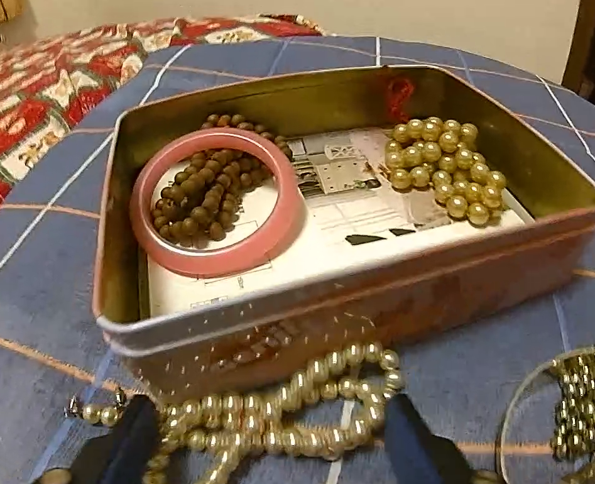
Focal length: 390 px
### I'd like the distance from the camera to the spot at [180, 243].
About 17 cm.

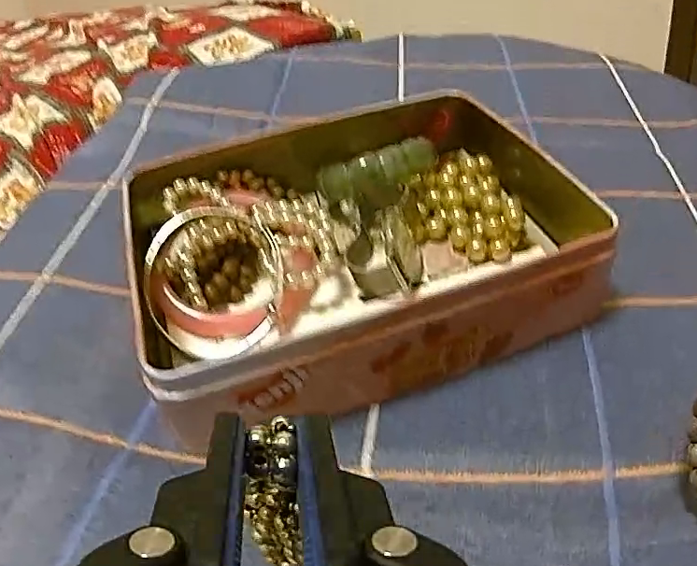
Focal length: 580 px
### I'd like the distance from the camera to the spot at [43, 495].
About 19 cm.

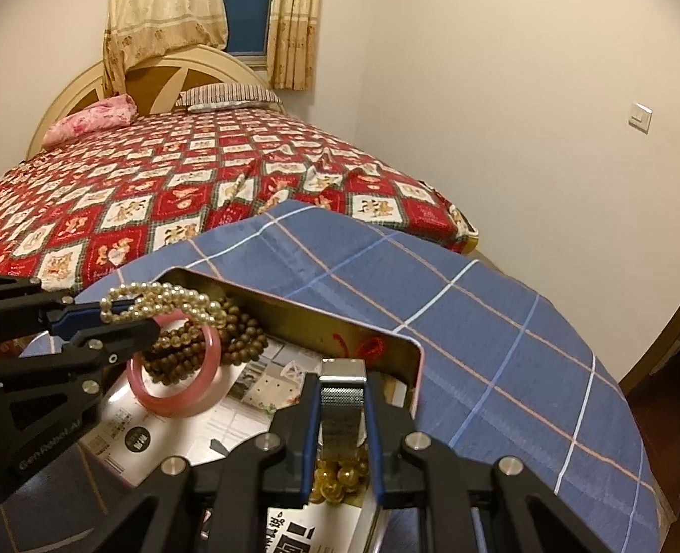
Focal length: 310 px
### I'd like the distance from the camera to the spot at [184, 145].
About 76 cm.

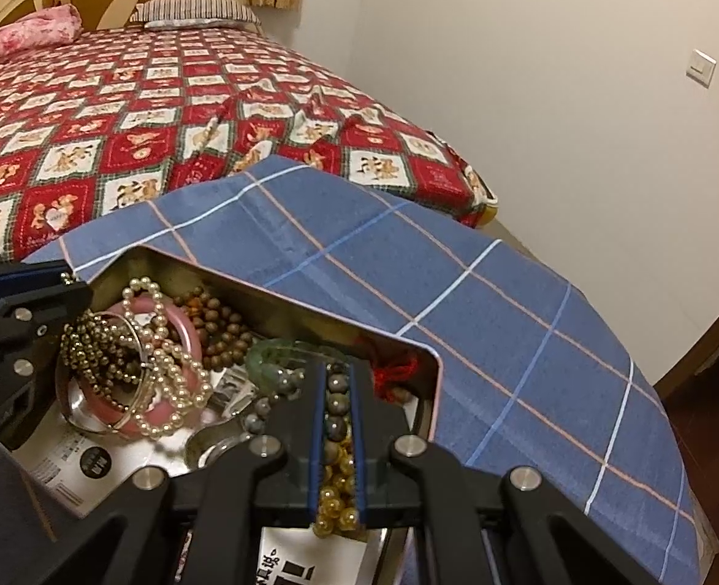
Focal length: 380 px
### I'd like the distance from the camera to the spot at [155, 237].
About 27 cm.

